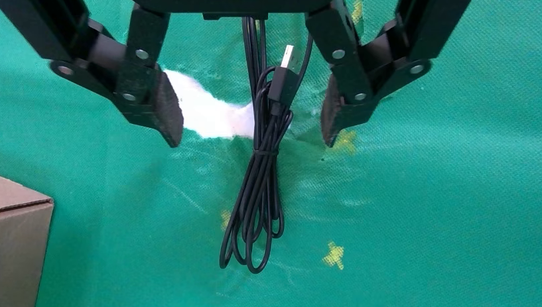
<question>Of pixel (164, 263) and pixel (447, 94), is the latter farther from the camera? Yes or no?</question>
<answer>No.</answer>
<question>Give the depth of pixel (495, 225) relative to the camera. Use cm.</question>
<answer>Approximately 16.6 cm.</answer>
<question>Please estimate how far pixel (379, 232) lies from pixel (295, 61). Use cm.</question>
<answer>roughly 12.1 cm</answer>
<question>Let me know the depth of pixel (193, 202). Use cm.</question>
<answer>Estimated at 20.5 cm.</answer>
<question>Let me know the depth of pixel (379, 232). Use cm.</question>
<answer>Its depth is about 18.0 cm.</answer>
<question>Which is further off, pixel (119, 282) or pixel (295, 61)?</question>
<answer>The farther one is pixel (119, 282).</answer>
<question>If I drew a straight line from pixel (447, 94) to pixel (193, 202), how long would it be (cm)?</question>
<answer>They're about 17.7 cm apart.</answer>
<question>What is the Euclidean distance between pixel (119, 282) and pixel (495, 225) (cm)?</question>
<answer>Close to 25.8 cm.</answer>
